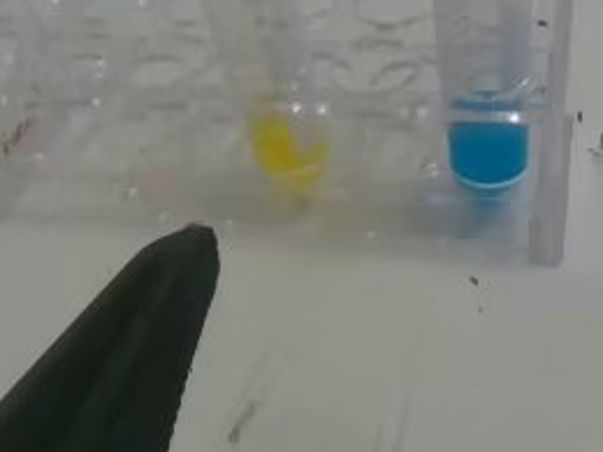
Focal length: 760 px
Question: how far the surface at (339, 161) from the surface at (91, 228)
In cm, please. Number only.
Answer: 11.2

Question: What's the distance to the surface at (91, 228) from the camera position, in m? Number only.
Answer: 0.328

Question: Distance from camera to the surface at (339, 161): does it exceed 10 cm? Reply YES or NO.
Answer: YES

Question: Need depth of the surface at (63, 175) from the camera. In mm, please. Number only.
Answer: 349

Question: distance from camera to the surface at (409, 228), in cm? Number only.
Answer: 29.1

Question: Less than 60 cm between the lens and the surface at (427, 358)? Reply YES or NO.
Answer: YES

